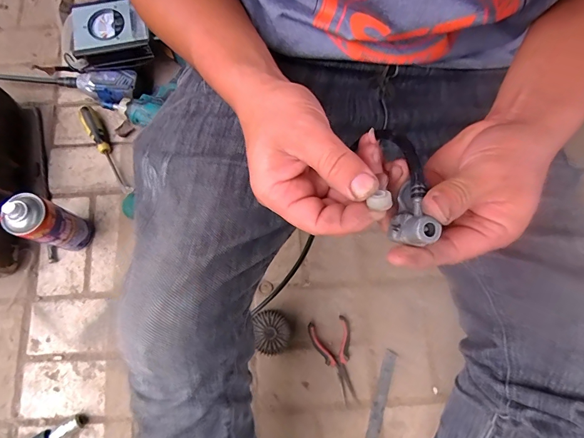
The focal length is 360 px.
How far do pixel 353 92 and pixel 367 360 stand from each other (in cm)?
45.0

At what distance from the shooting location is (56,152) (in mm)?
664

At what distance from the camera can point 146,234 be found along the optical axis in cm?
32.4

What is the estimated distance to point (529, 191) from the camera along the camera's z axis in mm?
236

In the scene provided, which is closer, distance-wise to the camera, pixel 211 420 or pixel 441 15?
pixel 441 15

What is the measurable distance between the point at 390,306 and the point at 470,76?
399mm

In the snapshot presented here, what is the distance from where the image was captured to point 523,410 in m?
0.344

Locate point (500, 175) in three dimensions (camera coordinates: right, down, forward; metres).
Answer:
(0.127, -0.027, 0.228)

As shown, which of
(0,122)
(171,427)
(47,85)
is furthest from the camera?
(47,85)

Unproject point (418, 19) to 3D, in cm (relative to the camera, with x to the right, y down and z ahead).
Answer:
(9.8, -15.7, 28.8)

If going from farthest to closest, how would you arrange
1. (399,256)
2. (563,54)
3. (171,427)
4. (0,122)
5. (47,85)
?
(47,85), (0,122), (171,427), (563,54), (399,256)

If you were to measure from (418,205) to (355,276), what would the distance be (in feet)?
1.440

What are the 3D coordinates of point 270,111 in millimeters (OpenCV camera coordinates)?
(-14, -66, 219)

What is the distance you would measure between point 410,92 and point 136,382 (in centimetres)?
39.0

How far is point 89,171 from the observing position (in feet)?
2.155

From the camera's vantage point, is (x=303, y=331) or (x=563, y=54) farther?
(x=303, y=331)

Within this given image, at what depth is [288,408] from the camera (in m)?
0.592

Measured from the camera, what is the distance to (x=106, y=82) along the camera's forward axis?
656mm

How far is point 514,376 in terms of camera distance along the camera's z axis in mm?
355

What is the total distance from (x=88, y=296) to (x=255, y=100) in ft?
1.813

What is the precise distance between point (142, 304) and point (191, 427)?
0.139 metres

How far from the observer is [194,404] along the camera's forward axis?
329mm

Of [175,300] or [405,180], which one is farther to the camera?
[175,300]
